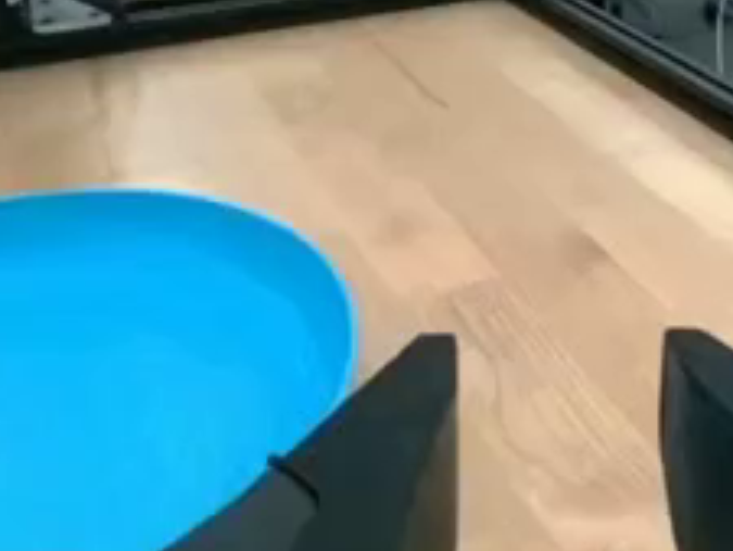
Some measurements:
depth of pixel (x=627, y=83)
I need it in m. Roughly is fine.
Maybe 0.61 m.
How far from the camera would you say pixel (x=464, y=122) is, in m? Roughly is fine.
0.58 m or so.
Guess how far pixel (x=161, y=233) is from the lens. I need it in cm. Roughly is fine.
The depth is 43 cm.
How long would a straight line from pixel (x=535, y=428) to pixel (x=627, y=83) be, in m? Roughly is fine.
Roughly 0.32 m in a straight line.
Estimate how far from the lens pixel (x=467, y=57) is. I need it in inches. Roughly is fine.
It's about 26 in away.
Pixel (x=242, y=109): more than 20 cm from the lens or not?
yep
